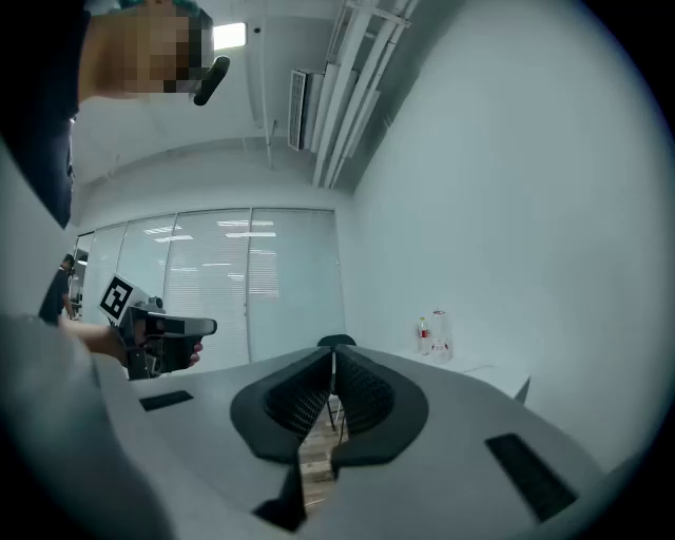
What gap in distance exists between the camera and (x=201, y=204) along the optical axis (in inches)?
65.12

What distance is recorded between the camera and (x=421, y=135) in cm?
84.6

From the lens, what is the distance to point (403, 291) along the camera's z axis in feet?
3.896

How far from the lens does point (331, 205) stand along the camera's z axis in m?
2.086

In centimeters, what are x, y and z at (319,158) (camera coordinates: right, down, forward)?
(-21.2, -128.6, 164.9)

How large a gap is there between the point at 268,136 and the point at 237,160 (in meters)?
0.776

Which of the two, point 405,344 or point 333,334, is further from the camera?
point 333,334

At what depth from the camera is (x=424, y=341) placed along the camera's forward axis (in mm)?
896

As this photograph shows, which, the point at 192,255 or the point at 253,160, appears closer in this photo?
the point at 192,255

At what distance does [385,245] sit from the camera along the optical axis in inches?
56.26

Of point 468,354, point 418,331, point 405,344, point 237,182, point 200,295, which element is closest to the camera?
point 468,354

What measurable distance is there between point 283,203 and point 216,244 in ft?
3.186

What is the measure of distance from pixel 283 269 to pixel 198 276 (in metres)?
1.019

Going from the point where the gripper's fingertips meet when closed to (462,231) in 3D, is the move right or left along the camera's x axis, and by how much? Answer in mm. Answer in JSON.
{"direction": "right", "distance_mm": 652}

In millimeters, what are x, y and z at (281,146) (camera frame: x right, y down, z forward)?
(-877, -1915, 2061)

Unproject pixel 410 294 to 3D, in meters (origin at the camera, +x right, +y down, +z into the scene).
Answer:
(0.541, 0.195, 1.101)

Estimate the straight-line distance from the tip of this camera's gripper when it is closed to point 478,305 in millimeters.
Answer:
855

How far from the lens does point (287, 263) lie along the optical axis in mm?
1790

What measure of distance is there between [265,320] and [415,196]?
5.907 ft

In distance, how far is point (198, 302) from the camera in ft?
4.748

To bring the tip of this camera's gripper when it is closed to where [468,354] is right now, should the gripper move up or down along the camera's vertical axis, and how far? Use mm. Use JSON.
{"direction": "down", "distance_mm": 396}

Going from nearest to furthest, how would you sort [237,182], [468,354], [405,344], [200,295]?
[468,354], [405,344], [200,295], [237,182]

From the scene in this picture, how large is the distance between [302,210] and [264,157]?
44.16 inches

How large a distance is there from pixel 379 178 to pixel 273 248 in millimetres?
1390

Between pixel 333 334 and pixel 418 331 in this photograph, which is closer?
pixel 418 331

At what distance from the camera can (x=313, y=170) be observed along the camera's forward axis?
7.066 ft

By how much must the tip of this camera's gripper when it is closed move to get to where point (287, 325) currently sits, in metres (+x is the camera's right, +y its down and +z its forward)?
(-0.532, 0.567, 1.526)
